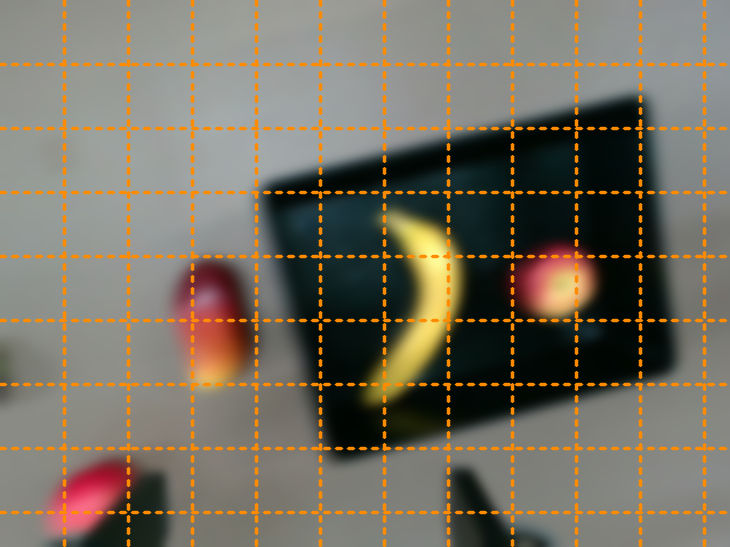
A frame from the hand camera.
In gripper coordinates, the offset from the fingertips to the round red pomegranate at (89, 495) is 8.9 in left, 5.7 in down and 10.5 in forward.
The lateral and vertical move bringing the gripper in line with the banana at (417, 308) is 3.3 in right and 1.1 in up.
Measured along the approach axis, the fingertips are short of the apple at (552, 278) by 10.7 in.
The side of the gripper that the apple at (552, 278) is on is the right.
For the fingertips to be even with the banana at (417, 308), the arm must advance 11.8 in.
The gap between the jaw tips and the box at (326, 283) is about 12.7 in.
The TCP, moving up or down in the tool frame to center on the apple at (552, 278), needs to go 2.3 in up.
